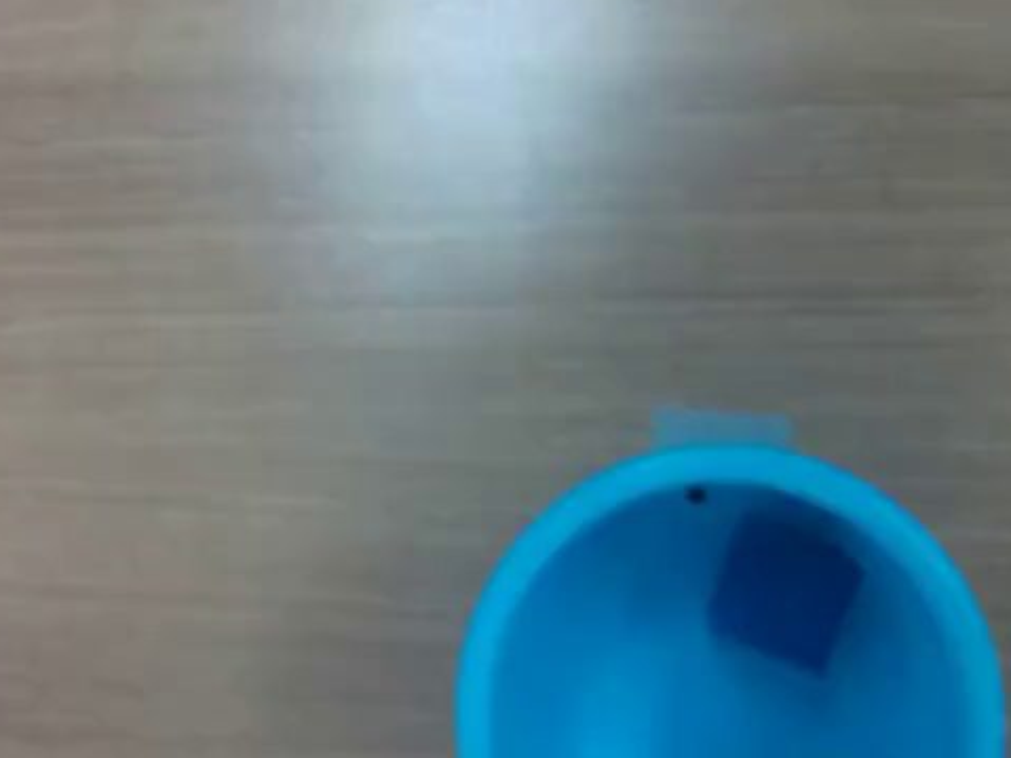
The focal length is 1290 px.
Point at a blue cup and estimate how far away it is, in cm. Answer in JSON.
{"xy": [602, 687], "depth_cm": 30.6}
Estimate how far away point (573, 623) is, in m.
0.301
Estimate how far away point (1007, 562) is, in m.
0.306
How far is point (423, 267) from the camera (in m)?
0.313
